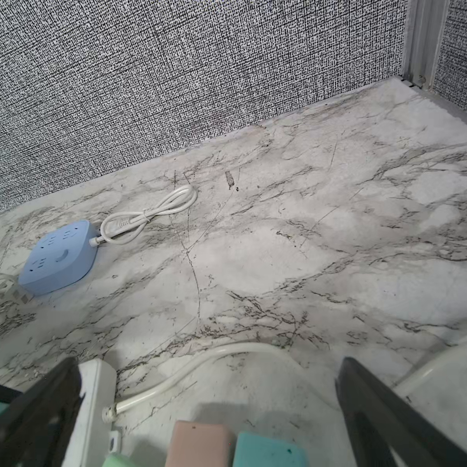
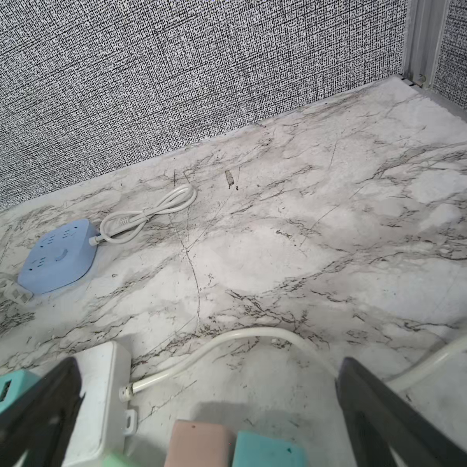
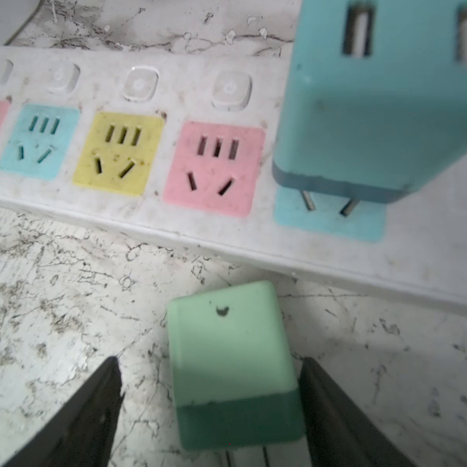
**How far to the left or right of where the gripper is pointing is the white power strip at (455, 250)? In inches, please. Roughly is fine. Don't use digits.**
right three inches

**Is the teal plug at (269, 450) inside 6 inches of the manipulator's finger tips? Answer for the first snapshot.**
yes

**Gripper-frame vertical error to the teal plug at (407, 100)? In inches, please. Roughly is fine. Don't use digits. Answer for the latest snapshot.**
up three inches

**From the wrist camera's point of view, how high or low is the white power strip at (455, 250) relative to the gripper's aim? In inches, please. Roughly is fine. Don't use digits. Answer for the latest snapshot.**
up two inches

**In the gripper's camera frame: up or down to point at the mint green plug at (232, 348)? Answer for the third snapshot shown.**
up

